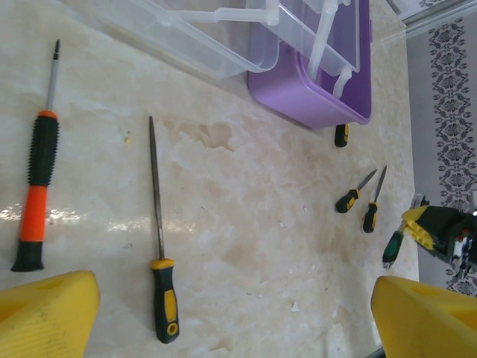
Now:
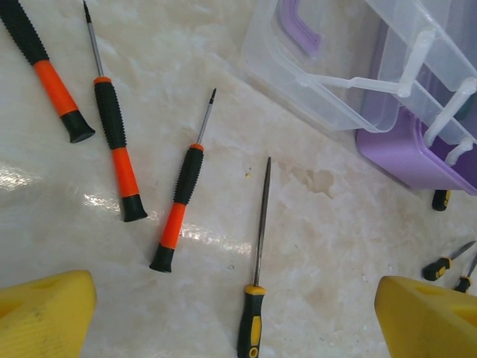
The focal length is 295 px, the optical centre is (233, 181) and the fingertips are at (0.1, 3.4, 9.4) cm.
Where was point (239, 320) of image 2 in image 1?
[152, 299]
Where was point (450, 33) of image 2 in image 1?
out of view
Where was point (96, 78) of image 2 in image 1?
out of view
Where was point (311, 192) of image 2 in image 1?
[209, 148]
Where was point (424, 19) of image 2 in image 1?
out of view
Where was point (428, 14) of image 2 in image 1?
out of view
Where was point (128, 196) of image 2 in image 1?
out of view
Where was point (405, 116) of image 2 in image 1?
[287, 52]
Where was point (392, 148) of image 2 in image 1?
[282, 88]
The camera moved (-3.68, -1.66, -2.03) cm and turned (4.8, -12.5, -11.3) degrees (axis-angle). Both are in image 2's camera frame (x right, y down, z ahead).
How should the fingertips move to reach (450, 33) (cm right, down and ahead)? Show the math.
Same point in image 1: out of view, so can't triangulate
Depth by eye ≈ 17.7 cm
Right of the camera ≈ 13.2 cm
Down from the camera ≈ -9.0 cm
Offset = (right, down, depth) − fingertips = (13.2, -9.0, 17.7) − (0.1, 3.4, 9.4) = (13.1, -12.4, 8.3) cm
Between the fingers? no
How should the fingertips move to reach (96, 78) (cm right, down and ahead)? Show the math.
Same point in image 1: out of view, so can't triangulate
Depth by eye ≈ 18.6 cm
Right of the camera ≈ -8.8 cm
Down from the camera ≈ -6.6 cm
Offset = (right, down, depth) − fingertips = (-8.8, -6.6, 18.6) − (0.1, 3.4, 9.4) = (-8.9, -10.0, 9.2) cm
Between the fingers? no
